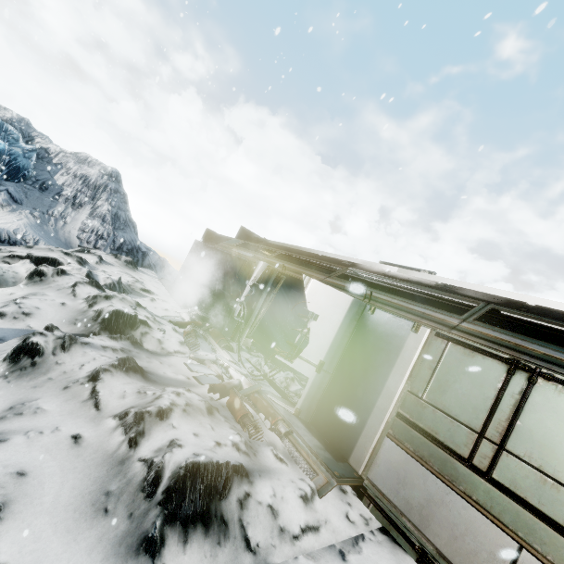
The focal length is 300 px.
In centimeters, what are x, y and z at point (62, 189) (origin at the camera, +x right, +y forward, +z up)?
(-1222, 1628, 511)

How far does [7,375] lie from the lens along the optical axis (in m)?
4.30

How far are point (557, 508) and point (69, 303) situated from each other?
9.32 m

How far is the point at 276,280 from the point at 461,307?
5018mm

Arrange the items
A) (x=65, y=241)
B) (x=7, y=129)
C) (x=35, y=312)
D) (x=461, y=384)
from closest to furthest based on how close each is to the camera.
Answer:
(x=461, y=384), (x=35, y=312), (x=65, y=241), (x=7, y=129)

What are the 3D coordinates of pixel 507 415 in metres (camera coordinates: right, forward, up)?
(2.79, 3.71, -1.66)

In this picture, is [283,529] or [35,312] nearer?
[283,529]

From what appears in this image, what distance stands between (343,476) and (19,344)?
5.50 meters

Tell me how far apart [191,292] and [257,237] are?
5903 mm

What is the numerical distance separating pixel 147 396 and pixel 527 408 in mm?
4902

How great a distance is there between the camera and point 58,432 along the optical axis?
3456 millimetres

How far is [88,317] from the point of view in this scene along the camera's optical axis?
6804 millimetres

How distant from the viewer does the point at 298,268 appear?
30.4 feet

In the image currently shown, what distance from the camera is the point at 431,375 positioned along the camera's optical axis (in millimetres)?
4554

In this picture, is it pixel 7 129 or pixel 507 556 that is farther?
pixel 7 129

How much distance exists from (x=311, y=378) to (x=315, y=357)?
419 mm

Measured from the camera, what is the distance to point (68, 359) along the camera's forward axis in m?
4.76

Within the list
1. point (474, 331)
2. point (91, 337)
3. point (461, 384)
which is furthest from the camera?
point (91, 337)

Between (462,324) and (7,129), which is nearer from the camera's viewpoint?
(462,324)

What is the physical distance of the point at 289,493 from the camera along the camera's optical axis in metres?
3.93

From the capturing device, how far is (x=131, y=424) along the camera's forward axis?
361cm

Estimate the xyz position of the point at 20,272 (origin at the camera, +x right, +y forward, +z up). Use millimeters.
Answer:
(-7475, 8323, 246)

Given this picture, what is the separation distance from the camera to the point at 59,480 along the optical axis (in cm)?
300
